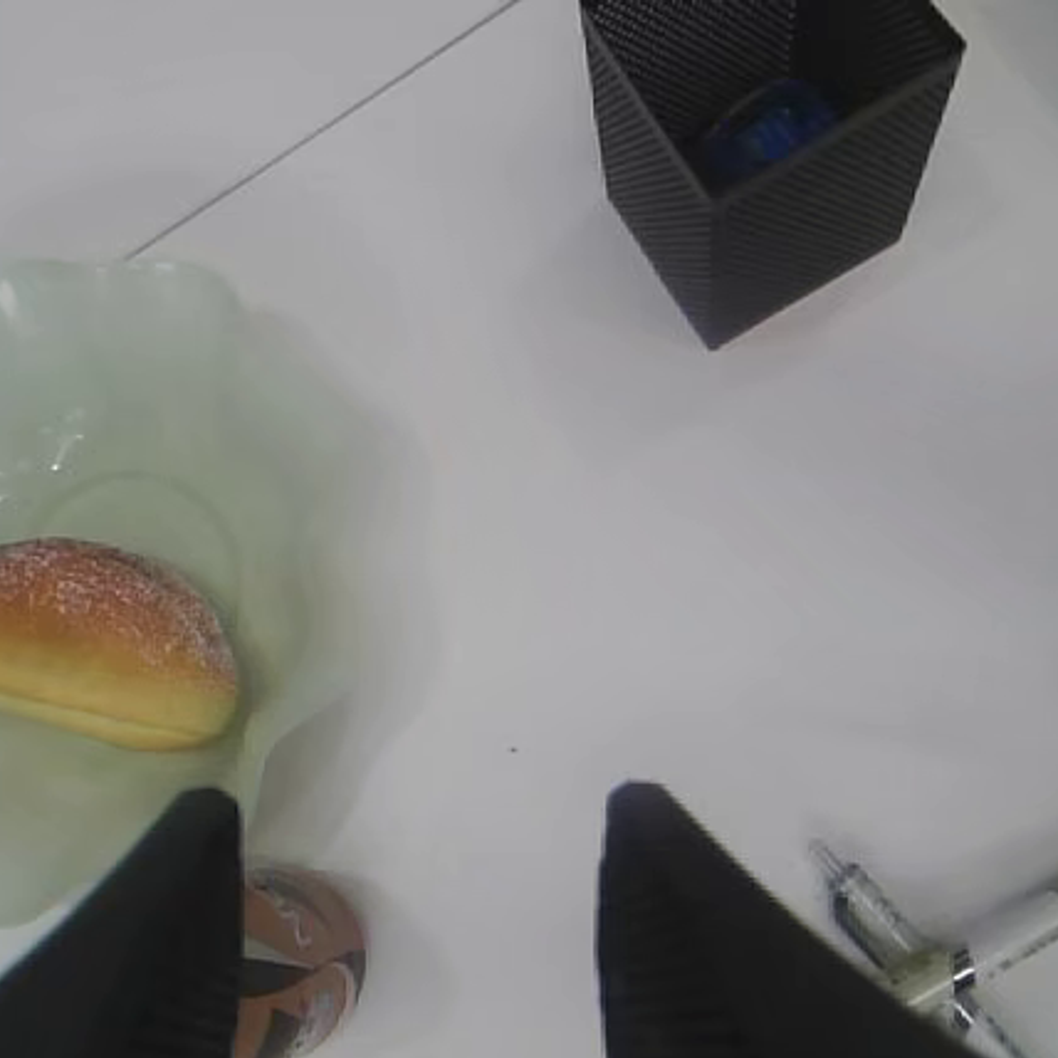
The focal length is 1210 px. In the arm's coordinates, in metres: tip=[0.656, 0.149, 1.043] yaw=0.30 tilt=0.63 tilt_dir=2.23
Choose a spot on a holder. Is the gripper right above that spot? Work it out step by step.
Holder: pixel (765, 174)
Going straight down, the gripper lands at: (622, 842)
Gap right in the image: about 0.047 m
Gap up in the image: about 0.165 m
Image right, in the arm's axes = (cos(yaw), sin(yaw)) = (cos(0.30), sin(0.30)) = (0.955, 0.296)
Image up, in the arm's axes = (-sin(yaw), cos(yaw)) = (-0.296, 0.955)
Move = gap right * image right + gap up * image up = 0.047 * (0.955, 0.296) + 0.165 * (-0.296, 0.955) = (-0.004, 0.171) m
Goal = tip + move = (0.656, 0.149) + (-0.004, 0.171) = (0.652, 0.320) m
Length of the move = sqrt((-0.004)^2 + 0.171^2) = 0.171 m
Lined up (within 0.02 m)? 0.171 >= 0.02, so no
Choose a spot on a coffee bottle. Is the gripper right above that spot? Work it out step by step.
Coffee bottle: pixel (307, 950)
Going straight down, the gripper lands at: (622, 842)
Gap right in the image: about -0.083 m
Gap up in the image: about -0.030 m
Image right, in the arm's axes = (cos(yaw), sin(yaw)) = (cos(0.30), sin(0.30)) = (0.955, 0.296)
Image up, in the arm's axes = (-sin(yaw), cos(yaw)) = (-0.296, 0.955)
Move = gap right * image right + gap up * image up = -0.083 * (0.955, 0.296) + (-0.030) * (-0.296, 0.955) = (-0.070, -0.053) m
Goal = tip + move = (0.656, 0.149) + (-0.070, -0.053) = (0.586, 0.096) m
Length of the move = sqrt((-0.070)^2 + (-0.053)^2) = 0.088 m
Lined up (within 0.02 m)? 0.088 >= 0.02, so no
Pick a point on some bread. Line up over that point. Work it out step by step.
Bread: pixel (75, 643)
Going straight down, the gripper lands at: (622, 842)
Gap right in the image: about -0.161 m
Gap up in the image: about 0.058 m
Image right, in the arm's axes = (cos(yaw), sin(yaw)) = (cos(0.30), sin(0.30)) = (0.955, 0.296)
Image up, in the arm's axes = (-sin(yaw), cos(yaw)) = (-0.296, 0.955)
Move = gap right * image right + gap up * image up = -0.161 * (0.955, 0.296) + 0.058 * (-0.296, 0.955) = (-0.171, 0.008) m
Goal = tip + move = (0.656, 0.149) + (-0.171, 0.008) = (0.485, 0.157) m
Length of the move = sqrt((-0.171)^2 + 0.008^2) = 0.171 m
Lined up before moving (within 0.02 m)? 0.171 >= 0.02, so no
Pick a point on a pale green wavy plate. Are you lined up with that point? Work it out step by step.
Pale green wavy plate: pixel (25, 372)
Going straight down, the gripper lands at: (622, 842)
Gap right in the image: about -0.204 m
Gap up in the image: about 0.163 m
Image right, in the arm's axes = (cos(yaw), sin(yaw)) = (cos(0.30), sin(0.30)) = (0.955, 0.296)
Image up, in the arm's axes = (-sin(yaw), cos(yaw)) = (-0.296, 0.955)
Move = gap right * image right + gap up * image up = -0.204 * (0.955, 0.296) + 0.163 * (-0.296, 0.955) = (-0.243, 0.095) m
Goal = tip + move = (0.656, 0.149) + (-0.243, 0.095) = (0.413, 0.244) m
Length of the move = sqrt((-0.243)^2 + 0.095^2) = 0.261 m
Lined up (within 0.02 m)? 0.261 >= 0.02, so no
